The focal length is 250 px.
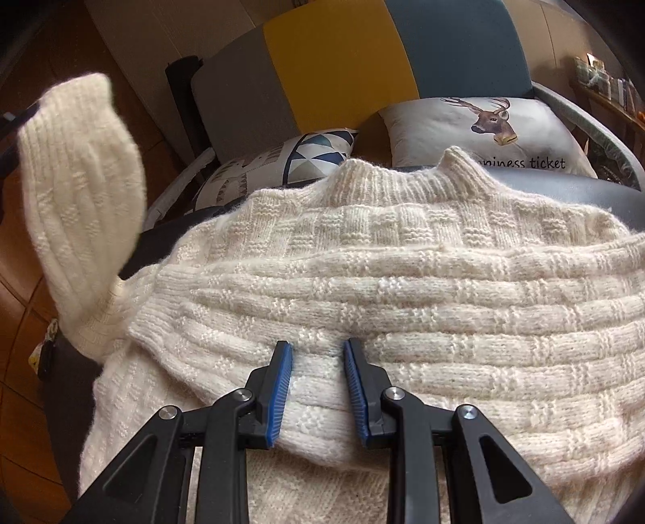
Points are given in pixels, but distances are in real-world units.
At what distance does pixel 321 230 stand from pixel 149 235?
416 mm

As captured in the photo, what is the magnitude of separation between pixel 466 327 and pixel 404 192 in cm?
11.3

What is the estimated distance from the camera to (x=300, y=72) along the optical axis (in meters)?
0.533

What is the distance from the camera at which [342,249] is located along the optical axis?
0.147 metres

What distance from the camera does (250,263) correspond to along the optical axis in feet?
0.552

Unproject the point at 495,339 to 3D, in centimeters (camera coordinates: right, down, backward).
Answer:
(7.6, 2.6, -8.5)

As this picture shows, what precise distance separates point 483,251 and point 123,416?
27.8 cm

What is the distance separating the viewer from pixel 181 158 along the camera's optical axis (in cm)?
117.1

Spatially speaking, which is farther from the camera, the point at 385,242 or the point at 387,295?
the point at 385,242

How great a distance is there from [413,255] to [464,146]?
42.2 cm

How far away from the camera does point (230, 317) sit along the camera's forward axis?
0.149 meters

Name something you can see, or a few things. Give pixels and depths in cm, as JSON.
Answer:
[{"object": "deer-print cushion", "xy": [483, 125], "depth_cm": 34.7}, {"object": "geometric-print cushion", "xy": [281, 165], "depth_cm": 53.7}, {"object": "cream knit sweater", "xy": [403, 282], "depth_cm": 11.9}]

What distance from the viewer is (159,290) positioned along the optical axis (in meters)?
0.195

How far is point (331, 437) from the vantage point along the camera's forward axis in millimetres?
87

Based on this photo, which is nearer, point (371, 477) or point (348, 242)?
point (371, 477)

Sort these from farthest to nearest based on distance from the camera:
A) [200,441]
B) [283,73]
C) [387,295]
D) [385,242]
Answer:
[283,73] → [385,242] → [387,295] → [200,441]

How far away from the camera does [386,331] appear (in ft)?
0.359

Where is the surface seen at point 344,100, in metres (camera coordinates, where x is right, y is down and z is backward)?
(0.075, -0.513, -0.570)
